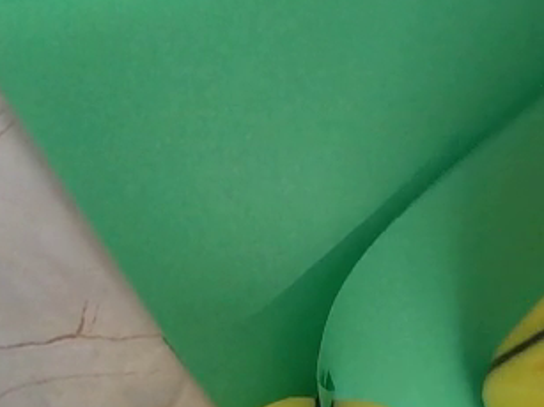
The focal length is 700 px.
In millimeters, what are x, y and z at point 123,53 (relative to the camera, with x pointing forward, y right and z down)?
(84, -18, -18)

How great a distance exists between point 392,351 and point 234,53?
0.151 ft

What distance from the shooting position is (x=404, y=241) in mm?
97

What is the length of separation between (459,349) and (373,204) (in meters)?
0.026

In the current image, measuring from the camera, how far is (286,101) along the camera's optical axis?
9.0cm

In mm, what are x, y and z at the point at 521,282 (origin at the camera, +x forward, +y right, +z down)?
(104, 38, 12)

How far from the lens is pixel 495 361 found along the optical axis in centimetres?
10.2

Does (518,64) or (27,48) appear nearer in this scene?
(27,48)

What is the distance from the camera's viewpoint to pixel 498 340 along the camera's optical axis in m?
0.103

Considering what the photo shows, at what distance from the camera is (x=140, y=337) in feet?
0.291

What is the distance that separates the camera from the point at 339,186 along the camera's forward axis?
0.308ft

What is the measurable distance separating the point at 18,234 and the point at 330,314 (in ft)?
0.133

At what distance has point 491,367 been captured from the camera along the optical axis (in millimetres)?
101

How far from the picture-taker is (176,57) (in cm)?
8.6

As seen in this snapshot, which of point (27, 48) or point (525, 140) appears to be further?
point (525, 140)

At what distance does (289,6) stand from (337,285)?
3.8 centimetres

